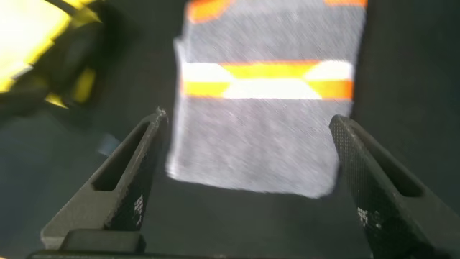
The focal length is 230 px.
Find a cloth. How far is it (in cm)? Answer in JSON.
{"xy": [267, 50], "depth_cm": 23.0}
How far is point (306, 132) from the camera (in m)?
0.221
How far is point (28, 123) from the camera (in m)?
0.324
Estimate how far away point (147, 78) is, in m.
0.285
